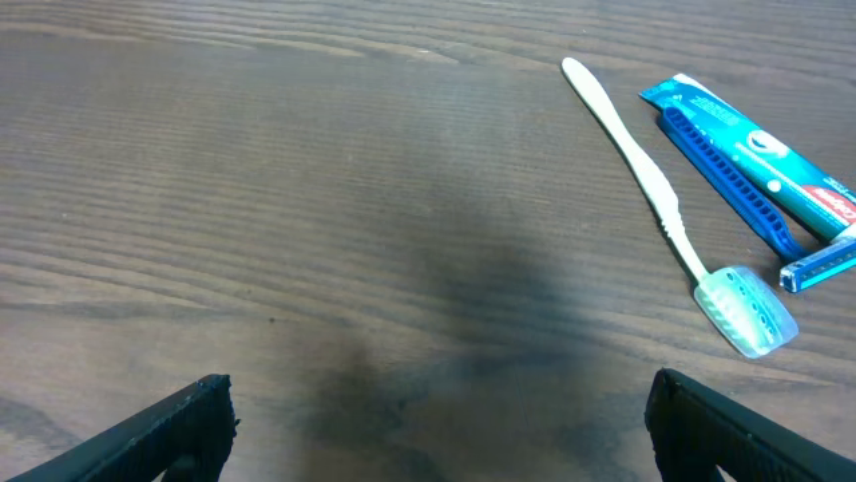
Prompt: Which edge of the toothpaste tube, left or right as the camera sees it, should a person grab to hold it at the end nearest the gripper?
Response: Left

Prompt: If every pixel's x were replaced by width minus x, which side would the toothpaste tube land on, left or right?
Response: Left

